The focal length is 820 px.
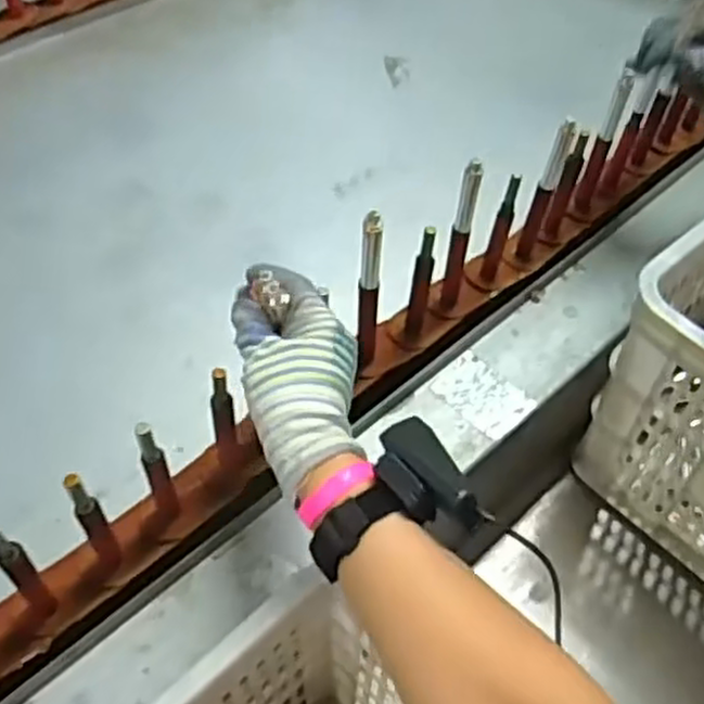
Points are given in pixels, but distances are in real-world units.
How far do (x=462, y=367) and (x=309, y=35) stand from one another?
0.557 m

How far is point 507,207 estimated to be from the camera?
71.9 cm

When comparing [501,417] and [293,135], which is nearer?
[501,417]

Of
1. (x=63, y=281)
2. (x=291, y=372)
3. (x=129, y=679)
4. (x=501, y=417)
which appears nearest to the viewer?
(x=291, y=372)

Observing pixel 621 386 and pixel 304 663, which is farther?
pixel 621 386

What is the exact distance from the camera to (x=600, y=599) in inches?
31.90

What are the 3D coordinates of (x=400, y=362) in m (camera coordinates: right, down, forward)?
(0.045, 0.010, 0.731)

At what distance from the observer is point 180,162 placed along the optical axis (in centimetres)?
92.1

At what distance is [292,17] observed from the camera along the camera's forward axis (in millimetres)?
1095

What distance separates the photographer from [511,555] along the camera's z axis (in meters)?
0.825

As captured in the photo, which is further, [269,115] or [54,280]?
[269,115]

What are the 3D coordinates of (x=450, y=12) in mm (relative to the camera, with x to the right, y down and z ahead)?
(132, -452, 1078)

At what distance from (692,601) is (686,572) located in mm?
29

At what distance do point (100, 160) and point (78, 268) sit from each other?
164 mm

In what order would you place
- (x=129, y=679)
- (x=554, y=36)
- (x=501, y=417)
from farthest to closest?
(x=554, y=36) → (x=501, y=417) → (x=129, y=679)

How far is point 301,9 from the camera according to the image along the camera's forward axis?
110.3 cm

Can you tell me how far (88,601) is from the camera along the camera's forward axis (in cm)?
59.3

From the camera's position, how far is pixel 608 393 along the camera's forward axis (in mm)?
774

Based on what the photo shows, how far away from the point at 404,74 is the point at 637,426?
538mm

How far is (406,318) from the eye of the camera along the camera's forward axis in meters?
0.749

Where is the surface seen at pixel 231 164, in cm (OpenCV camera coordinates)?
(-13.3, -20.9, 92.0)

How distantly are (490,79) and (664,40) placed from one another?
0.311 metres

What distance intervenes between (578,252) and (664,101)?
18.3 cm
